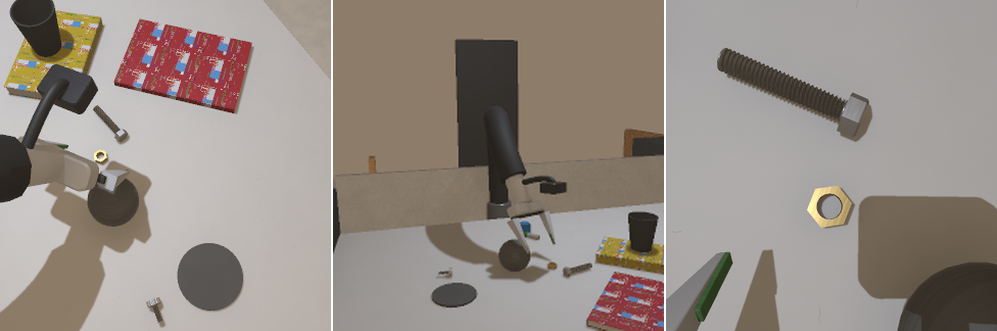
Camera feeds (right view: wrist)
Estimate the left/right move needed to align the gripper with the bolt. (in mm) Answer in JSON. Use signs: + is left. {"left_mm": 34}
how far the nut from gripper fingers
(in mm) Answer in JSON. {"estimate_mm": 45}
fingertips to the bolt, forward component along the tool axis only in mm? Answer in JSON. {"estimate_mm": 66}
